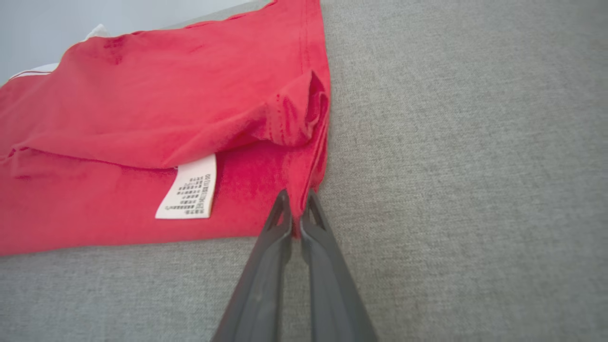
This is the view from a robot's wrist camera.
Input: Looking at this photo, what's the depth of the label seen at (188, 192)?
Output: 11.8 cm
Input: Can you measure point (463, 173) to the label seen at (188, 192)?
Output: 13.2 cm
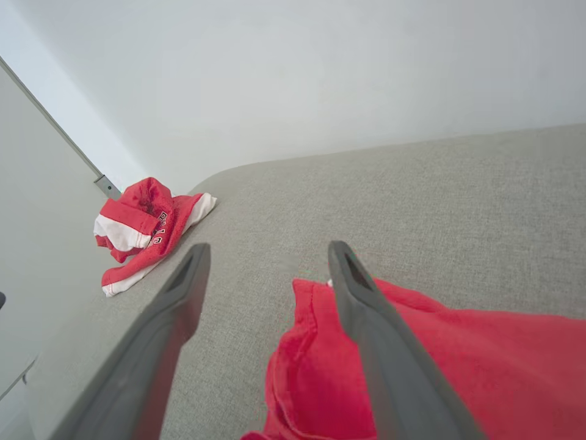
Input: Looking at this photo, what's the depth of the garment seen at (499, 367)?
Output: 13.1 cm
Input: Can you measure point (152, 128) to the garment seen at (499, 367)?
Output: 98.5 cm
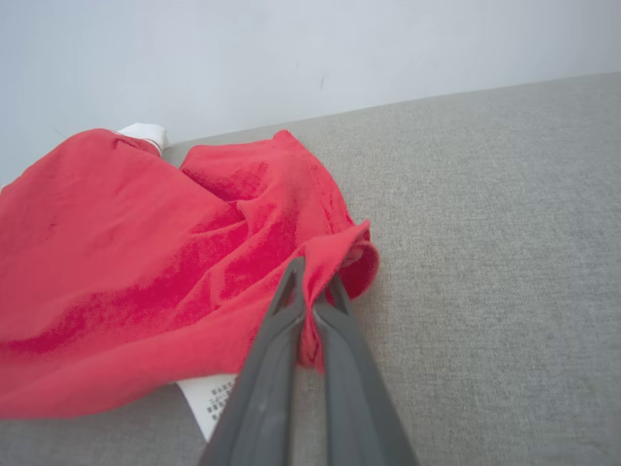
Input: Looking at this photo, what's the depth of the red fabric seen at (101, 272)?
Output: 22.9 cm
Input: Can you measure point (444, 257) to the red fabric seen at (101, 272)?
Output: 23.1 cm
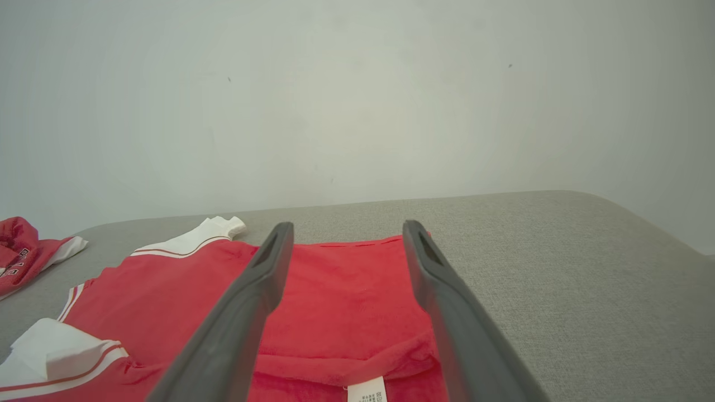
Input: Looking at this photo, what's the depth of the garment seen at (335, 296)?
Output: 27.3 cm
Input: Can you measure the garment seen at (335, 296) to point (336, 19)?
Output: 51.9 cm
